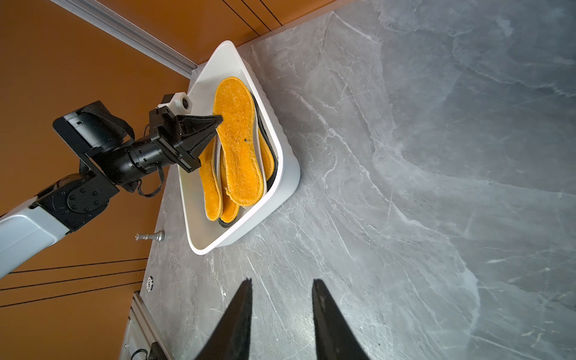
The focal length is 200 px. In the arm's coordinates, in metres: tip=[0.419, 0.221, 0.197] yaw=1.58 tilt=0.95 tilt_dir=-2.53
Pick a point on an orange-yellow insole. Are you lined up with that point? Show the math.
Orange-yellow insole: at (232, 99)
Going straight down, the gripper lands at: (383, 259)
Error right in the image ≈ -0.208 m
Error up in the image ≈ 0.249 m
Image right, in the arm's axes = (cos(yaw), sin(yaw)) = (cos(1.58), sin(1.58)) = (-0.009, 1.000)
Image up, in the arm's axes = (-sin(yaw), cos(yaw)) = (-1.000, -0.009)
Move = error right * image right + error up * image up = -0.208 * (-0.009, 1.000) + 0.249 * (-1.000, -0.009) = (-0.247, -0.210) m
New position = tip + move = (0.419, 0.221) + (-0.247, -0.210) = (0.172, 0.011) m
Distance to move = sqrt((-0.247)^2 + (-0.210)^2) = 0.324 m
Lined up (within 0.02 m)? 0.324 >= 0.02, so no
